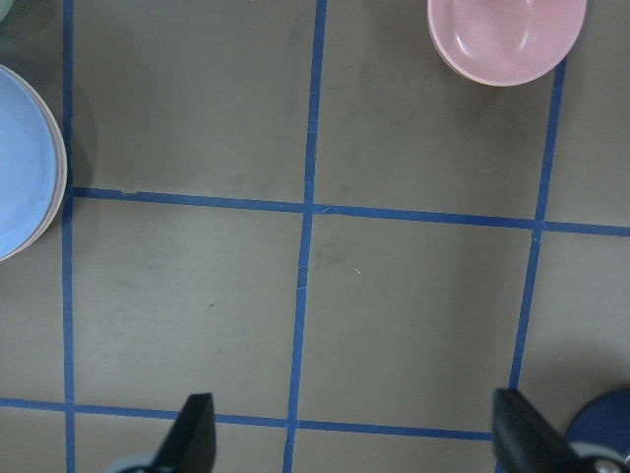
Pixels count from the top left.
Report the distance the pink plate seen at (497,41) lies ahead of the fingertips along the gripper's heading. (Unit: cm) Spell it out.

thirty centimetres

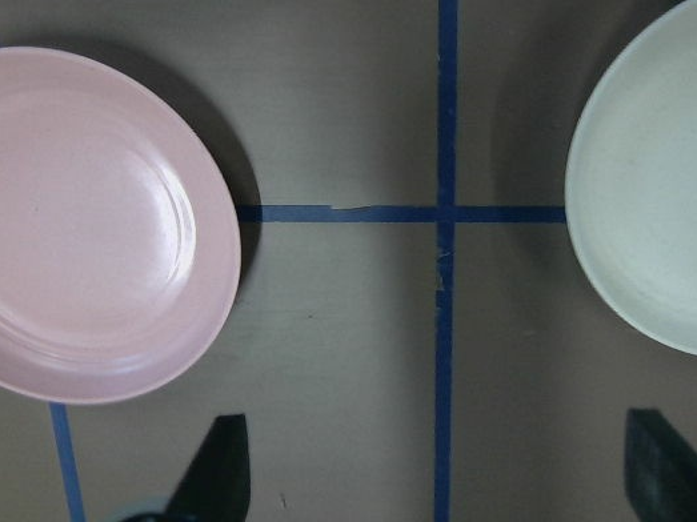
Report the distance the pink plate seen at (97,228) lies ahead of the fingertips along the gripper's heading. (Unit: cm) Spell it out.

nineteen centimetres

